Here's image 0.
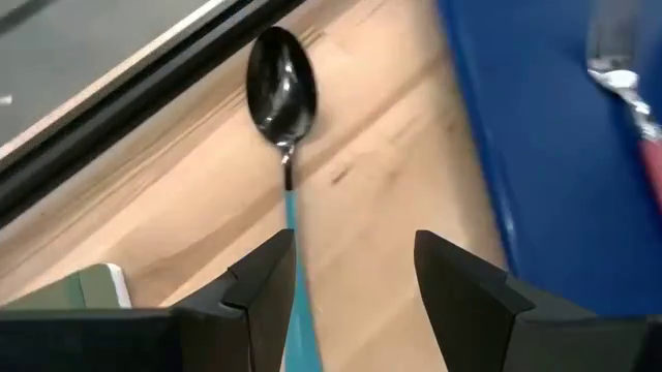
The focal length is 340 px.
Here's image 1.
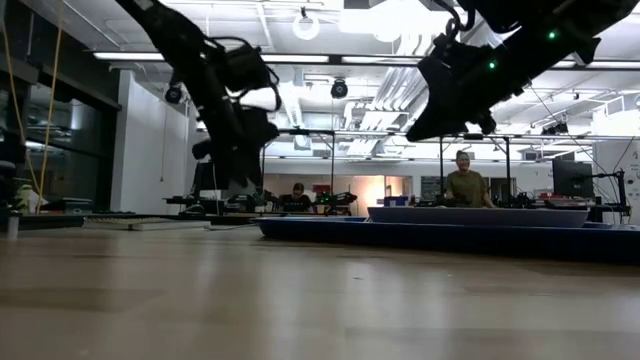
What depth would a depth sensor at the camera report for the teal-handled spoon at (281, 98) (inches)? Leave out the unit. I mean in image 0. 7.6
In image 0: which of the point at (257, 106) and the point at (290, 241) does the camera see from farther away point at (257, 106)
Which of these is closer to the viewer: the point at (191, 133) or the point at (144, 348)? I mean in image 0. point at (144, 348)
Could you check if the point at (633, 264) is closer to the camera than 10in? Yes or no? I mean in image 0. yes
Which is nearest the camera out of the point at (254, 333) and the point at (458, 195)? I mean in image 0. point at (254, 333)
